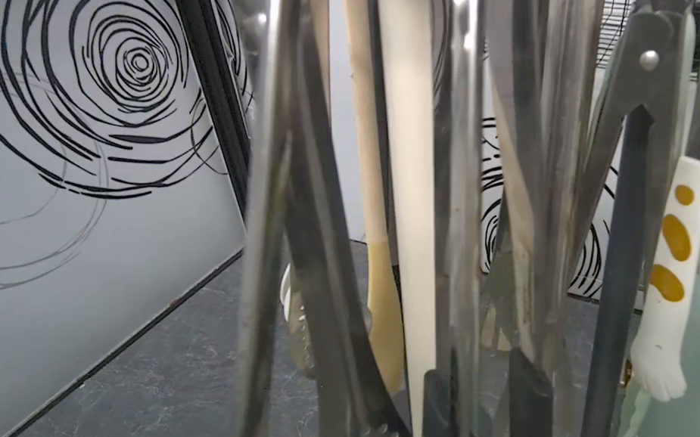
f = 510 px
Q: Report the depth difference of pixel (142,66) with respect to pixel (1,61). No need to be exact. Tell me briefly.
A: About 112 mm further away.
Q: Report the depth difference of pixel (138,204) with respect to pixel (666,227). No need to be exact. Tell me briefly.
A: About 544 mm further away.
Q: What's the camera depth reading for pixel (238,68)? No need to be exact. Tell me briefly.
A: Roughly 774 mm from the viewpoint.
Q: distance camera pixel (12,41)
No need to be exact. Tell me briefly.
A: Estimated at 590 mm.
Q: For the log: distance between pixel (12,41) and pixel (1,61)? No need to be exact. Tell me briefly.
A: ~21 mm
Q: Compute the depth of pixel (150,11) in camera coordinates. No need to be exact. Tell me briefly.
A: 694 mm, roughly.
